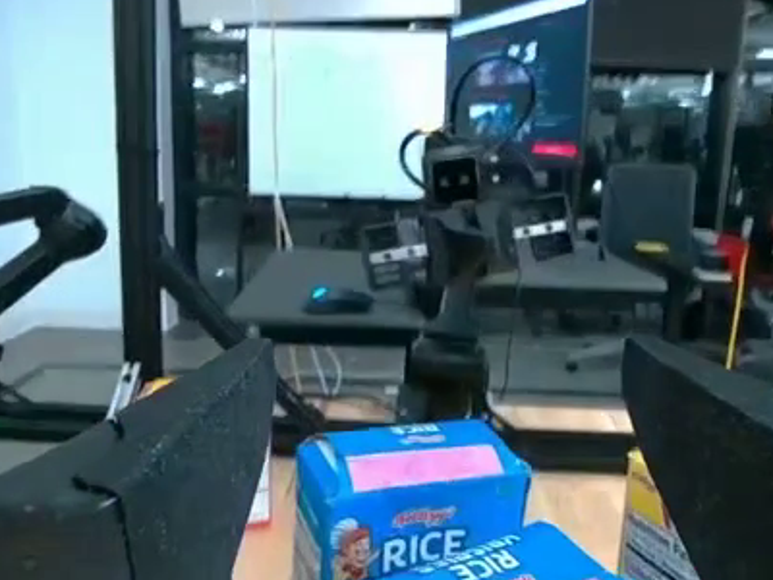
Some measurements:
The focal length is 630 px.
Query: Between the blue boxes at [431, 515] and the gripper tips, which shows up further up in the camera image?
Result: the gripper tips
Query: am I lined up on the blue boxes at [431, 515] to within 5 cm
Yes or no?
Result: no
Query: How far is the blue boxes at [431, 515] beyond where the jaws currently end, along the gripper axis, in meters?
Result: 0.071 m
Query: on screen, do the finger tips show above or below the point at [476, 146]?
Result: below
